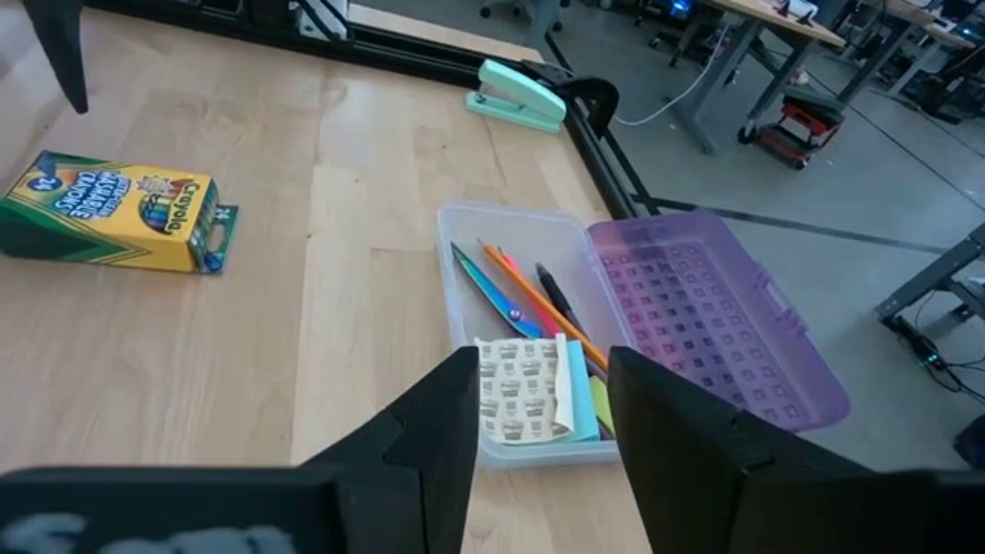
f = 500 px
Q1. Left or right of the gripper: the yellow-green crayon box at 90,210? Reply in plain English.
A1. The yellow-green crayon box? left.

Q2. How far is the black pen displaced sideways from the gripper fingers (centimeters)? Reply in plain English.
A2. 3.2 cm to the right.

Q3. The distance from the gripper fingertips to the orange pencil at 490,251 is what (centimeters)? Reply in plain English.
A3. That's about 30.3 cm.

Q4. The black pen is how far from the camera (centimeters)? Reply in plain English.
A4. Somewhere near 40.4 cm.

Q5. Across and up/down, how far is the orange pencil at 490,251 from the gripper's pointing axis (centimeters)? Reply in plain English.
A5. It's 1.5 cm to the left and 6.7 cm down.

